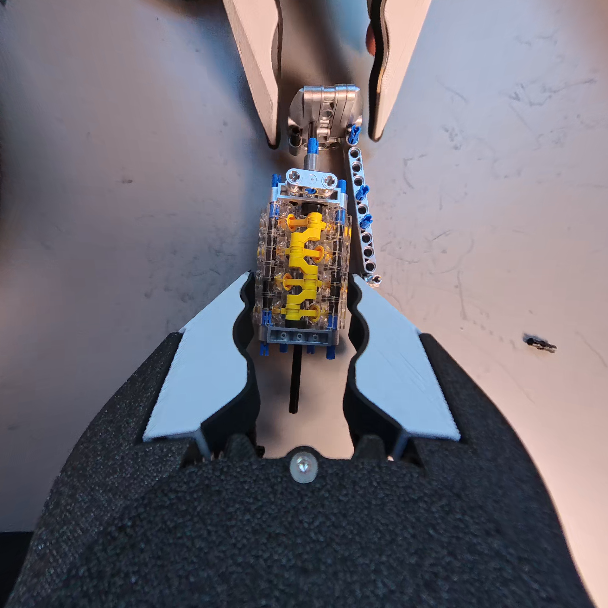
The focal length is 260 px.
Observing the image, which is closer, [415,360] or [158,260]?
[415,360]

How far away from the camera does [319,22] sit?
159 millimetres

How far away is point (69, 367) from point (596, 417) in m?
0.325

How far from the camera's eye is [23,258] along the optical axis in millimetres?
147

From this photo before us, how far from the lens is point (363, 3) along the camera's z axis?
0.161m

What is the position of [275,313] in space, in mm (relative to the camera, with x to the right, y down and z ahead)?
(-15, 5, 132)

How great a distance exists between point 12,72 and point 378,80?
0.209m

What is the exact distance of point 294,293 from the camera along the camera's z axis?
0.134 meters

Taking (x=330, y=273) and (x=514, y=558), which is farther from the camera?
(x=330, y=273)

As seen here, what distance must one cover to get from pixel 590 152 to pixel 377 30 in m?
0.164

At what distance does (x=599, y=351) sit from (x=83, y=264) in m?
0.323

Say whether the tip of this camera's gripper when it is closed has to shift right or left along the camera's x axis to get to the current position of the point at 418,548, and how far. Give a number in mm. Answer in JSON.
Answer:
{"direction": "right", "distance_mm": 19}

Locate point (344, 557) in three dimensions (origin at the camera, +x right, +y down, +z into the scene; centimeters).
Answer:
(0.6, 4.1, 4.1)

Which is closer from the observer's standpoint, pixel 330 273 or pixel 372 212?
pixel 330 273

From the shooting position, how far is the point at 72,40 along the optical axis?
0.495 ft

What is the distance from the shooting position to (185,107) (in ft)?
0.505

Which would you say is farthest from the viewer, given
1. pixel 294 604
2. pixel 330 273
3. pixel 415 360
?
pixel 330 273

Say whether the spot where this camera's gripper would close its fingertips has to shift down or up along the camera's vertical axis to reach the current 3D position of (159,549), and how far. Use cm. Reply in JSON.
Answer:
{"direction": "down", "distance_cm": 5.4}

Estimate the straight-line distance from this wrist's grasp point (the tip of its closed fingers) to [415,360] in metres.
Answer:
0.086

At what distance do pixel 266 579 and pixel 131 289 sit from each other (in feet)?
0.510

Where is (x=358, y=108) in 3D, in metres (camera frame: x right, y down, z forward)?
(0.028, -0.099, 0.129)

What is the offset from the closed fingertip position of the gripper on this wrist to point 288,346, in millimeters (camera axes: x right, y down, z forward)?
(-9, 40, 2)

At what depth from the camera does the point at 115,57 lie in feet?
0.499

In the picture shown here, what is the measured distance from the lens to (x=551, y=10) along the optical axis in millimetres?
167

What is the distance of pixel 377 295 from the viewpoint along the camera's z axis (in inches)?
4.51

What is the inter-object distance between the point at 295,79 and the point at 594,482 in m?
0.315

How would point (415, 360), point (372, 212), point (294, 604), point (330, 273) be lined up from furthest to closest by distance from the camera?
point (372, 212)
point (330, 273)
point (415, 360)
point (294, 604)
